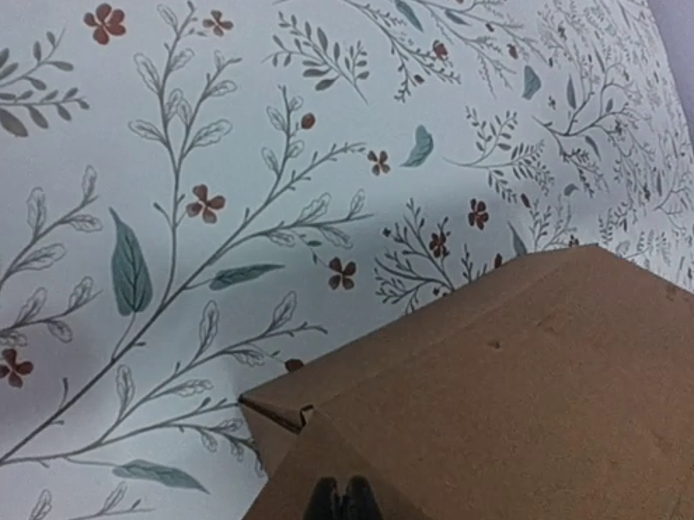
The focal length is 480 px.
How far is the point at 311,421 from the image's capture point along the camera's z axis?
12.5cm

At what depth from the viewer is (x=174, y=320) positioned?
0.155m

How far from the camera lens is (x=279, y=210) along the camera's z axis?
0.181m

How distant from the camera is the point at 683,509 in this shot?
91 mm

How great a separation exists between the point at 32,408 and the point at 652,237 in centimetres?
49.1

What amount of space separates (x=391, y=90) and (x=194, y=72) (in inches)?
3.84

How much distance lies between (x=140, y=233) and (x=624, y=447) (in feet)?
0.537

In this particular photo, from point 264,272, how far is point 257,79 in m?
0.077

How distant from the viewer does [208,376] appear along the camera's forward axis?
0.160m

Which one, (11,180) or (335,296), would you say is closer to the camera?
(11,180)

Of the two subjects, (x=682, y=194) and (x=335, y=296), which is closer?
(x=335, y=296)

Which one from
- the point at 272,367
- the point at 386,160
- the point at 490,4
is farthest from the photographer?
the point at 490,4

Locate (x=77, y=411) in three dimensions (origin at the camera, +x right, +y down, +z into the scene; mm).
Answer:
(-87, 49, 133)

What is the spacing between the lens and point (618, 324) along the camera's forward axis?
16.0 cm

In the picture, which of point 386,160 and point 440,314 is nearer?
point 440,314

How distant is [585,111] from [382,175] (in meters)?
0.234

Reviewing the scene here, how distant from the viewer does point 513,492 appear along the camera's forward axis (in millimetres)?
101

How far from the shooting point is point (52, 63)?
13.5 cm

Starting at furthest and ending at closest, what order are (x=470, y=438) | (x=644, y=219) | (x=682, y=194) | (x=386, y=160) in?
(x=682, y=194), (x=644, y=219), (x=386, y=160), (x=470, y=438)

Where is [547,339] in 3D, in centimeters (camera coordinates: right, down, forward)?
(6.9, 2.8, 15.3)

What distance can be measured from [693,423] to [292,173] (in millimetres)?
170

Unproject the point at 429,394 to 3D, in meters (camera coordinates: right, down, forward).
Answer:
(0.024, 0.039, 0.132)

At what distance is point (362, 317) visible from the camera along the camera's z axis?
199mm
